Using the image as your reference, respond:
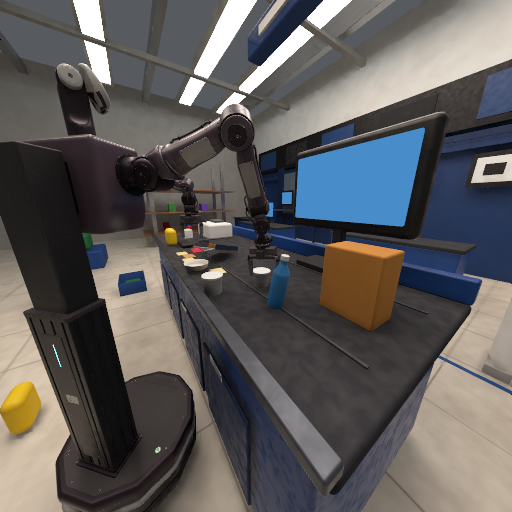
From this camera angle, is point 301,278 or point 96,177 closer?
point 96,177

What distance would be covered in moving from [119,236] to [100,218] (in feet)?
23.651

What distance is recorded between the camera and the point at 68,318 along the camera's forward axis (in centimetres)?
51.2

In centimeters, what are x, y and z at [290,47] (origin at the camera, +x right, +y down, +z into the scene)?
(67.9, -410.4, 366.4)

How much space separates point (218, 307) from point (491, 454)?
1.566 meters

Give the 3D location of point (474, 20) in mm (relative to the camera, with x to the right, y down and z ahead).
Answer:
(3325, -3584, 2833)

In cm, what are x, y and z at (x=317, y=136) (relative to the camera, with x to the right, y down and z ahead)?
(172.3, -334.9, 521.6)

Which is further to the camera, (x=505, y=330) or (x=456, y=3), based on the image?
(x=456, y=3)

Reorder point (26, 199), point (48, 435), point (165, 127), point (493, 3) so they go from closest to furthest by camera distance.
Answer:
point (26, 199) → point (48, 435) → point (493, 3) → point (165, 127)

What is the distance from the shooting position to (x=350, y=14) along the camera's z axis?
304.4 cm

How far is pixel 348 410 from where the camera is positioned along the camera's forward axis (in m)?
0.384

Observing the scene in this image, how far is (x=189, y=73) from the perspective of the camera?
435.2 centimetres

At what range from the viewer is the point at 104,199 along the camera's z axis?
1.739 ft

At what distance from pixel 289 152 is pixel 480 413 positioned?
6.633 meters

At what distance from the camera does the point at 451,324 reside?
25.76 inches

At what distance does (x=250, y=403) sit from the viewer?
1.955 feet

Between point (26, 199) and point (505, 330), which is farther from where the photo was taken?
point (505, 330)

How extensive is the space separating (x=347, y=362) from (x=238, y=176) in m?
8.653

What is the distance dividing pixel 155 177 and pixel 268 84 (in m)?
6.056

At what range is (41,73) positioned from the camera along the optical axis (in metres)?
4.715

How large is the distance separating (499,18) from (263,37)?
3424 mm

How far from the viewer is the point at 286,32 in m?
2.306

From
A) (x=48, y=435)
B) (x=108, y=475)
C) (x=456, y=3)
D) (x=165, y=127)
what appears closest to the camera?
(x=108, y=475)
